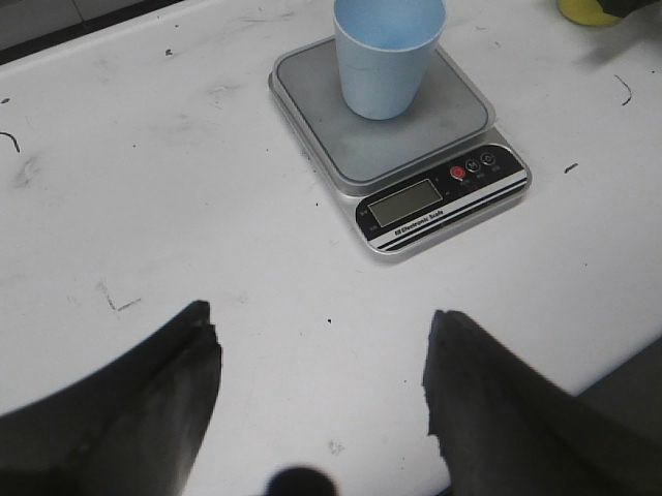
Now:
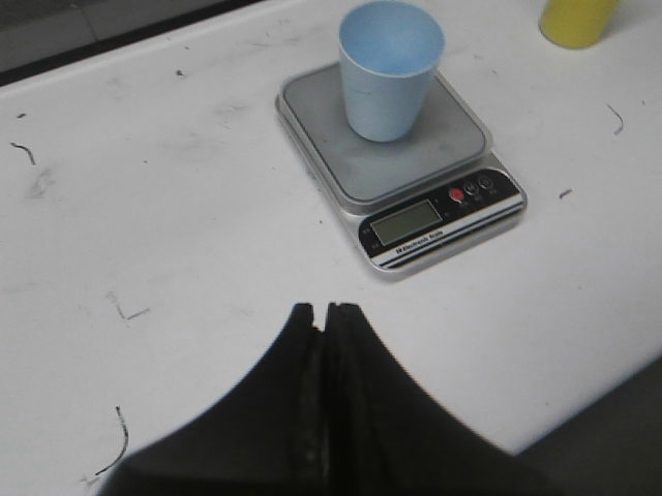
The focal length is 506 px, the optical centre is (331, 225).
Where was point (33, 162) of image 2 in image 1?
[18, 150]
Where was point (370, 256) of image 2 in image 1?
[368, 239]
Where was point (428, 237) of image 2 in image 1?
[428, 217]
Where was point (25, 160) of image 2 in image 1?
[10, 148]
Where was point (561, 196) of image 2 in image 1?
[566, 171]
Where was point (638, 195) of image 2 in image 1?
[648, 169]
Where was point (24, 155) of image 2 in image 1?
[8, 142]
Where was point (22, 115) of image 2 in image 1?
[6, 100]
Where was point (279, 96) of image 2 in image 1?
[272, 74]
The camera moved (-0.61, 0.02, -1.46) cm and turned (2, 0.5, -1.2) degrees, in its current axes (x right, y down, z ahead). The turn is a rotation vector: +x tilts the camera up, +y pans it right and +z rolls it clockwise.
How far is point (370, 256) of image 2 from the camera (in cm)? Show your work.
Same point in image 1: (368, 239)
Lens distortion: small
With the camera's turn undone = (368, 239) rotated by (-2, -0.5, 1.2) degrees = (363, 257)
Parallax in x = 363 − 370 = -7 px, too small to triangulate
Depth by eye ≈ 38.1 cm
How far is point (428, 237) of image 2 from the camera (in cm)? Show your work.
Same point in image 1: (428, 217)
Lens distortion: small
With the camera's turn undone = (428, 217) rotated by (-2, -0.5, 1.2) degrees = (423, 237)
Parallax in x = 423 − 428 = -5 px, too small to triangulate
Depth by eye ≈ 39.2 cm
